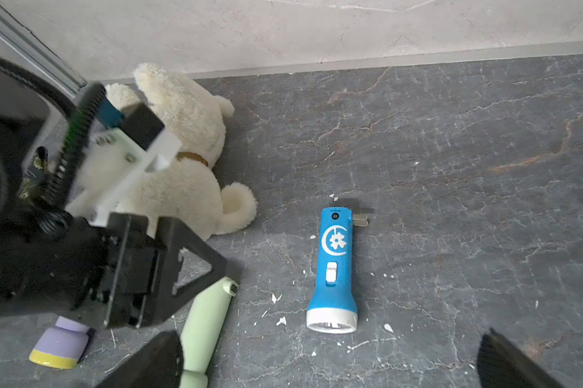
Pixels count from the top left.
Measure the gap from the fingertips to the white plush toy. 30.1 cm
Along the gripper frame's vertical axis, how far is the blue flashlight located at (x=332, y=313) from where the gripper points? 14.0 cm down
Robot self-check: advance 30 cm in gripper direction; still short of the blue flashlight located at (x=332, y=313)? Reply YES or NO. NO
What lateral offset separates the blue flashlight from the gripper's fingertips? 0.2 cm to the left
